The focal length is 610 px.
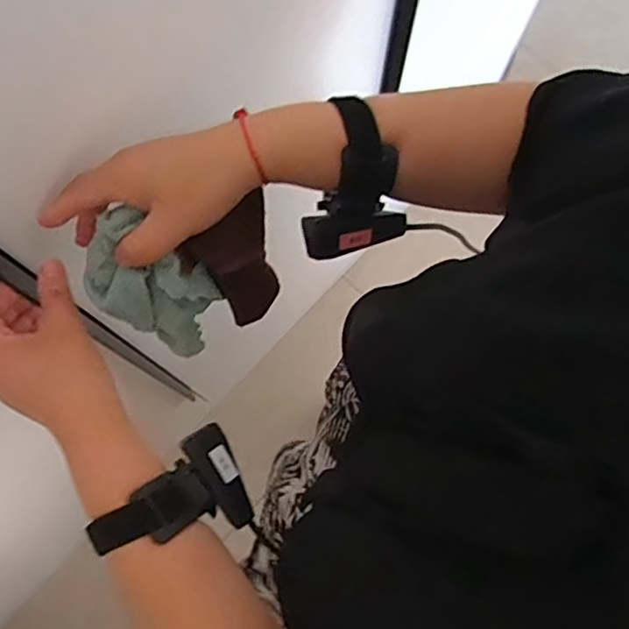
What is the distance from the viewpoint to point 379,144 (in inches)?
15.14

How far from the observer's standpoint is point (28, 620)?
128.1cm

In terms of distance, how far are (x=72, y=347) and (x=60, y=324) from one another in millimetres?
17

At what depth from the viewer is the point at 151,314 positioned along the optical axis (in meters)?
0.427

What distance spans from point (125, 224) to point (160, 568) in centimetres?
20.9

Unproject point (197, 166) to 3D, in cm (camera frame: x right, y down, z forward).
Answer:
(-7.0, -8.9, 36.9)

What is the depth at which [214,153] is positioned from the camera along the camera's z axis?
0.368 meters

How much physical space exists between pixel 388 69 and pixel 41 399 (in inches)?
20.82

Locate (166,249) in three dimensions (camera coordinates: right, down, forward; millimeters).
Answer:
(-95, -42, 392)

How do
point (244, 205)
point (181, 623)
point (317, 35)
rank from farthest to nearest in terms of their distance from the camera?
point (317, 35) > point (244, 205) > point (181, 623)

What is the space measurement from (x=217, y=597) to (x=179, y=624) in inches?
0.97

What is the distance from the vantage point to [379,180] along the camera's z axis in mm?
402

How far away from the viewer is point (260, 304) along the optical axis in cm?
45.6

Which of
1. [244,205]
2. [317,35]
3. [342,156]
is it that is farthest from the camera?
[317,35]

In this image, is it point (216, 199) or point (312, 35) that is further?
point (312, 35)

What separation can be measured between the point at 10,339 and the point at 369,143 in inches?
10.35

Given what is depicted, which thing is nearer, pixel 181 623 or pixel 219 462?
pixel 181 623

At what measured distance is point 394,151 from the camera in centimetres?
38.4

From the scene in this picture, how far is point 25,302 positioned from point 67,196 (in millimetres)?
102

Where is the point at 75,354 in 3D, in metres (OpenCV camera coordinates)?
(-0.158, 0.026, 0.406)

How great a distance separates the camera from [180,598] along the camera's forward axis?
35.1 centimetres

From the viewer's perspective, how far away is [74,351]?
1.331 ft

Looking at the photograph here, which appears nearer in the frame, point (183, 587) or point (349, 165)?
point (183, 587)
